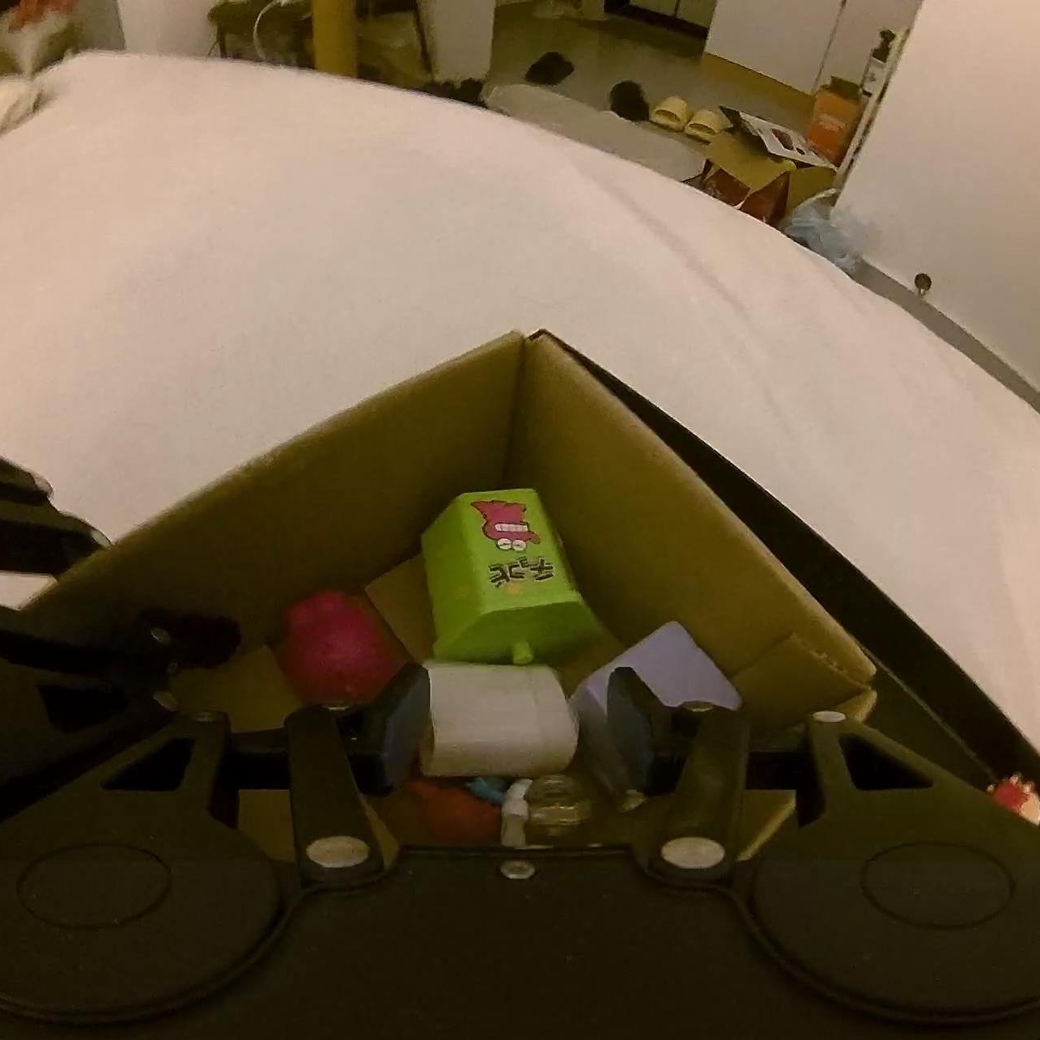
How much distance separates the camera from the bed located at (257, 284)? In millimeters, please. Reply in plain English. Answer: Looking through the camera, the bed located at (257, 284) is about 357 mm away.
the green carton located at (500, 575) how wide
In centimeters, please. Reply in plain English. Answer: The real width of the green carton located at (500, 575) is roughly 5.1 cm.
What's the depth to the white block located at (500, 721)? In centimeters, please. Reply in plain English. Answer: The white block located at (500, 721) lies at roughly 19.0 cm from the camera.
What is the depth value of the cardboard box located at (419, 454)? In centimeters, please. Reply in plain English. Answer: The distance from the camera to the cardboard box located at (419, 454) is 19.9 cm.
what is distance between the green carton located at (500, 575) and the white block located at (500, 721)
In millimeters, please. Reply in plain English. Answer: Going straight from the green carton located at (500, 575) to the white block located at (500, 721) covers 48 mm.
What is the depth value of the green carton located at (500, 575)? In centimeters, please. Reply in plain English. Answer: The green carton located at (500, 575) appears at a camera distance of 19.7 cm.
